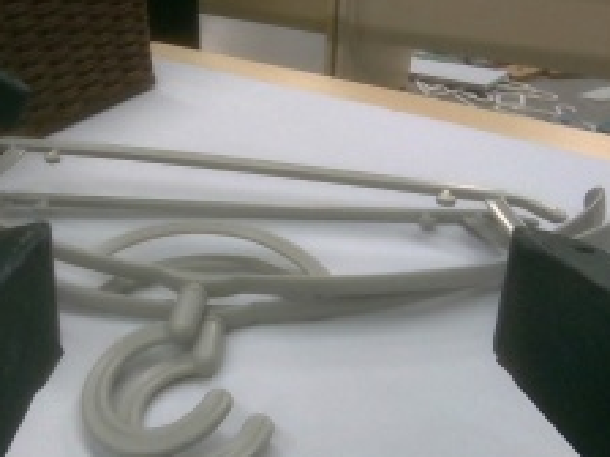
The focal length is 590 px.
camera to pixel (526, 142) distance pls
=> The depth is 0.458 m.
Depth reading at pixel (415, 194)?
=> Somewhere near 0.389 m.
How far do you reckon pixel (526, 142) is from pixel (319, 243)?
=> Close to 0.206 m.
What is the direct line distance between pixel (69, 53) and pixel (14, 325)?
=> I'd say 0.420 m.
the depth at pixel (319, 243)?
=> Somewhere near 0.339 m.
Need the camera-distance difference: pixel (69, 53) minus pixel (339, 409).
=> 0.200 m behind.
